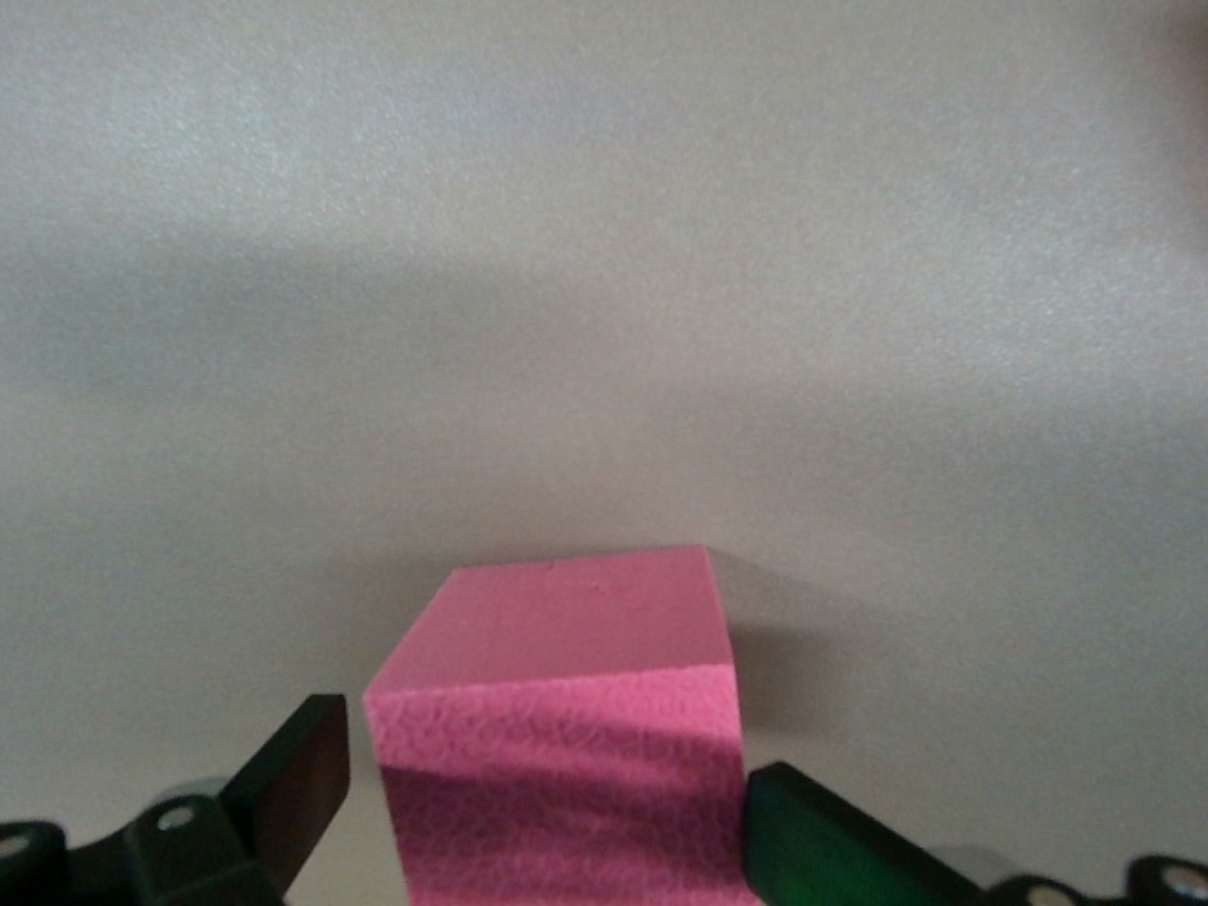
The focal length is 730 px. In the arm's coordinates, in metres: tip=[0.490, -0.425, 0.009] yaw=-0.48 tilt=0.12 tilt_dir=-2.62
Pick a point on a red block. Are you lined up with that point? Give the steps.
Red block: pixel (555, 738)
Spot straight below the gripper: (563, 737)
Gap right in the picture ≈ 0.005 m
Gap up in the picture ≈ 0.029 m
Picture right, in the arm's axes = (cos(yaw), sin(yaw)) = (cos(-0.48), sin(-0.48)) = (0.887, -0.462)
Picture up, in the arm's axes = (-sin(yaw), cos(yaw)) = (0.462, 0.887)
Move = gap right × picture right + gap up × picture up = 0.005 × (0.887, -0.462) + 0.029 × (0.462, 0.887) = (0.018, 0.023) m
New position = tip + move = (0.490, -0.425) + (0.018, 0.023) = (0.508, -0.402) m
Length of the move = √(0.018² + 0.023²) = 0.029 m
Lined up (within 0.02 m)? 0.029 ≥ 0.02, so no
